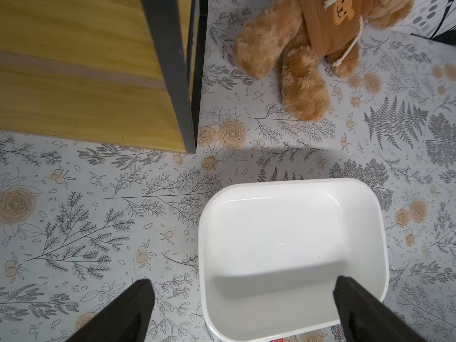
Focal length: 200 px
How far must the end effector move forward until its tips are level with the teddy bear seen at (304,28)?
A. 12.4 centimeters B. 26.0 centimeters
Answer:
B
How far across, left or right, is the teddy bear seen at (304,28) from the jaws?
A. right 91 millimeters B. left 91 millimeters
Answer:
A
